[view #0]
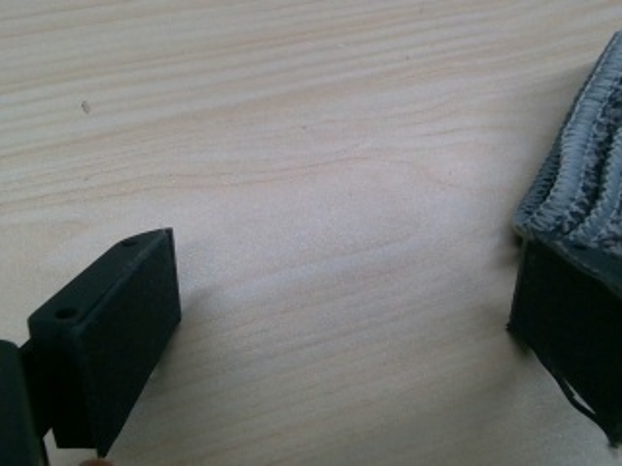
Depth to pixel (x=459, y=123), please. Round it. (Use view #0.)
Roughly 5 inches from the viewpoint.
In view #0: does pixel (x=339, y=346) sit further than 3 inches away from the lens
yes
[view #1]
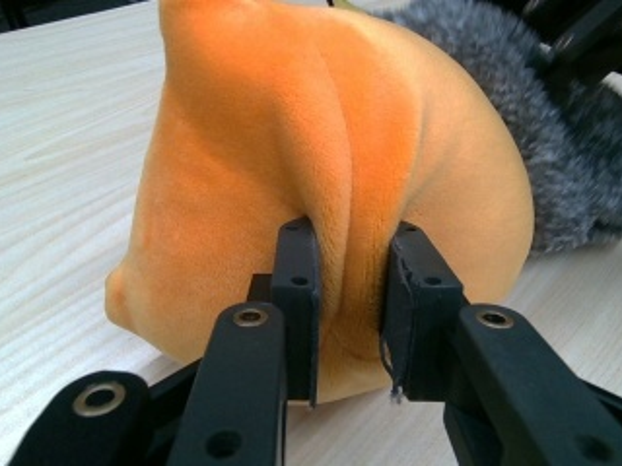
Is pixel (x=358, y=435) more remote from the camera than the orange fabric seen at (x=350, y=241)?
yes
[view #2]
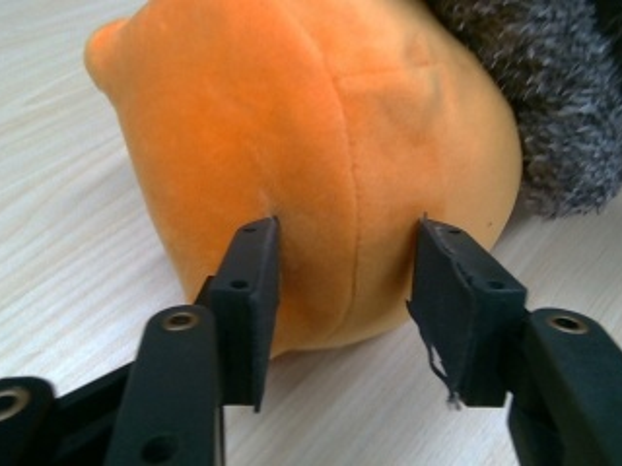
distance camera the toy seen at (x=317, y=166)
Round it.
Roughly 4 inches from the viewpoint.
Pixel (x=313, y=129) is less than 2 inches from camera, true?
no
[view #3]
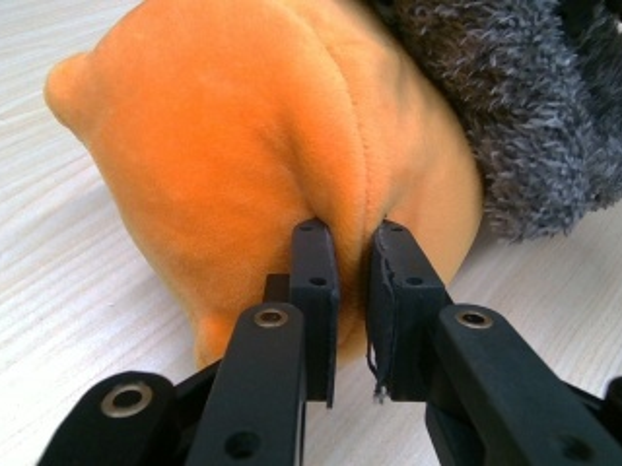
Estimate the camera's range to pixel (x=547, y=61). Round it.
5 inches or so.
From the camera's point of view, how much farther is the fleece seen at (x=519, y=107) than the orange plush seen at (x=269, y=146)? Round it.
Roughly 1 inch farther from the camera.
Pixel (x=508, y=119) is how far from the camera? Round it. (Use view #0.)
That's 5 inches.
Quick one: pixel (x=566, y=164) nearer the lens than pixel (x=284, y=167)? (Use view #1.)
no
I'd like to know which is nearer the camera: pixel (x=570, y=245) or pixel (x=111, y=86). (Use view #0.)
That's pixel (x=570, y=245).
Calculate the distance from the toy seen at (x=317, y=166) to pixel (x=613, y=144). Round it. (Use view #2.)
My estimate is 4 inches.
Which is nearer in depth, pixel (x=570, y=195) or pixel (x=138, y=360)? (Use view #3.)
Pixel (x=570, y=195), it seems.
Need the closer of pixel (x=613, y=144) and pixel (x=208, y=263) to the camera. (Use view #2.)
That's pixel (x=208, y=263).
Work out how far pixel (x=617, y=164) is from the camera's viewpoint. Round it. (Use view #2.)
It's 6 inches away.
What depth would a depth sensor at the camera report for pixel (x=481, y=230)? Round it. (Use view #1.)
Estimated at 5 inches.
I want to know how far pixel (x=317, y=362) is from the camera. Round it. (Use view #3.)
3 inches, roughly.
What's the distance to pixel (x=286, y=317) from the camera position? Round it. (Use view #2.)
The depth is 4 inches.
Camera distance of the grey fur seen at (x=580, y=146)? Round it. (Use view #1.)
Approximately 7 inches.
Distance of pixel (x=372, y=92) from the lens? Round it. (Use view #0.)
About 5 inches.
